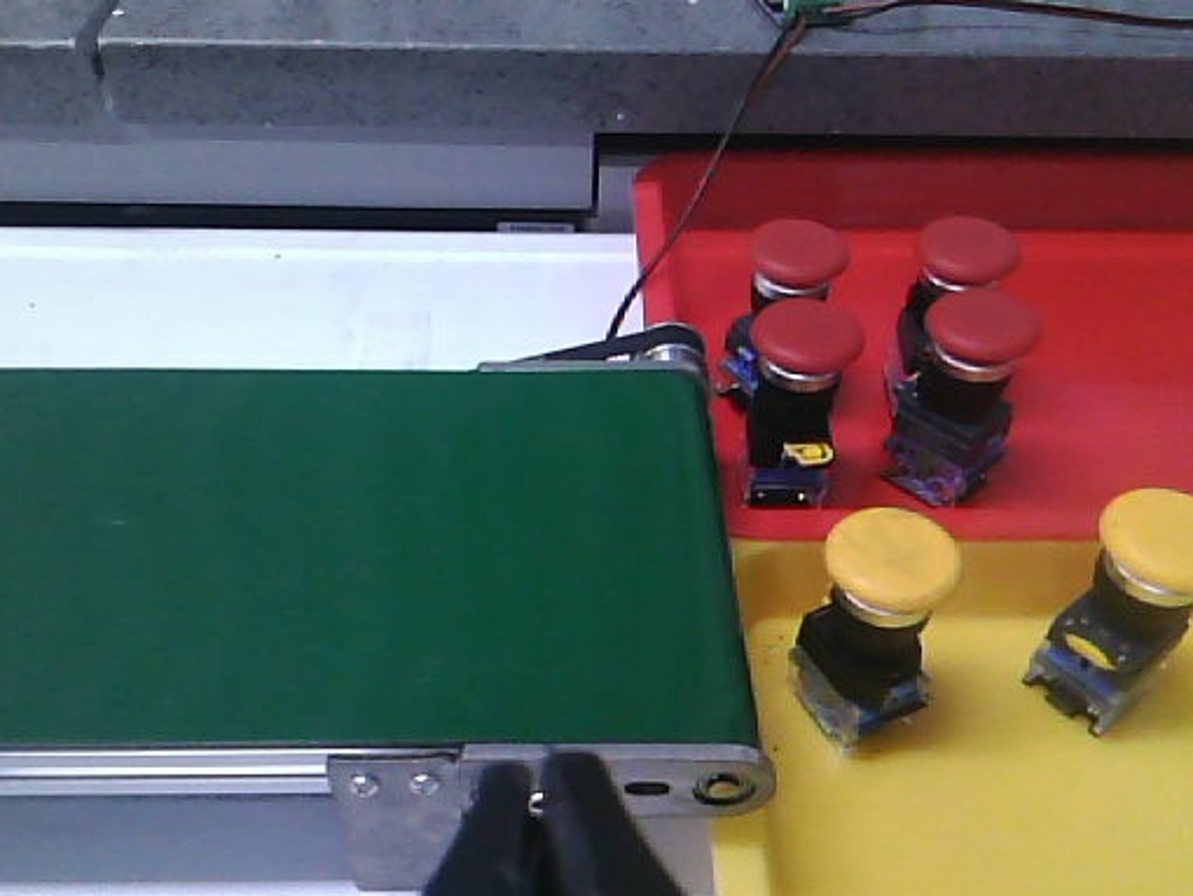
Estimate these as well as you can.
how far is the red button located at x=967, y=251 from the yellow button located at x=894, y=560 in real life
16.1 cm

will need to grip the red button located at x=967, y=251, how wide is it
3.5 cm

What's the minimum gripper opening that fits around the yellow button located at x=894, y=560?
3.6 cm

